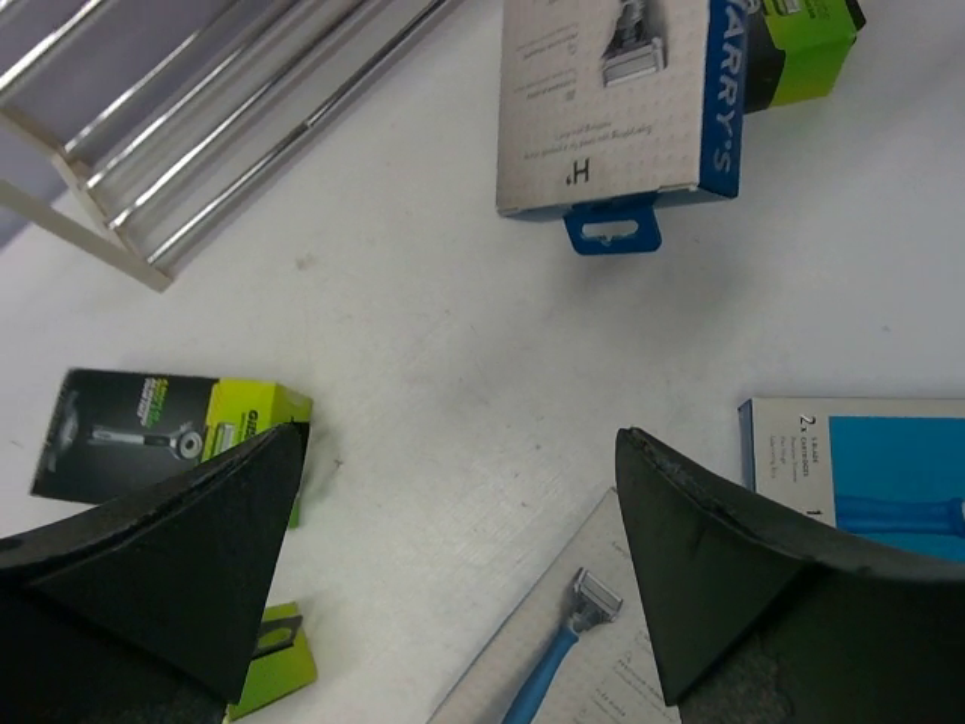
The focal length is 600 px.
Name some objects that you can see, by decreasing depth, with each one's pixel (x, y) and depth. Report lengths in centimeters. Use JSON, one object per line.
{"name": "metal wire rack", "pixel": [153, 171], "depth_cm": 55.5}
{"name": "black and green box", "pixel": [112, 435], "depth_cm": 41.9}
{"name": "black and green box", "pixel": [798, 50], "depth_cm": 38.3}
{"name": "black and green box", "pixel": [269, 679], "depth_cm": 34.6}
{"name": "white and blue razor box", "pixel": [891, 472], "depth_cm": 32.0}
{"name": "white and blue razor box", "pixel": [612, 112], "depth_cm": 24.9}

